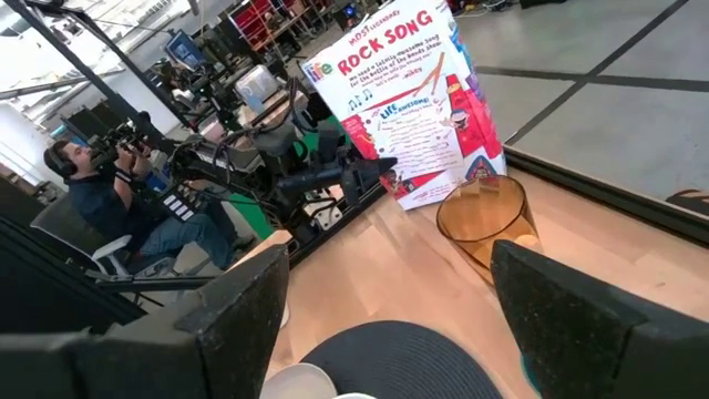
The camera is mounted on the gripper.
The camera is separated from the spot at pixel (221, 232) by 2.48 metres.
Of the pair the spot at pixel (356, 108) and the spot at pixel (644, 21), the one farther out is the spot at pixel (644, 21).
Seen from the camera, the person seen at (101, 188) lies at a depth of 2.11 metres.
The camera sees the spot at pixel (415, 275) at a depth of 0.56 metres.
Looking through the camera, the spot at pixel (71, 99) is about 4.13 metres away.
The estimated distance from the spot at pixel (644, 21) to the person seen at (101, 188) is 3.38 metres.
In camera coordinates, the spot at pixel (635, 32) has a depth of 2.10 metres.
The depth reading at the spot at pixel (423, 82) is 0.50 metres.
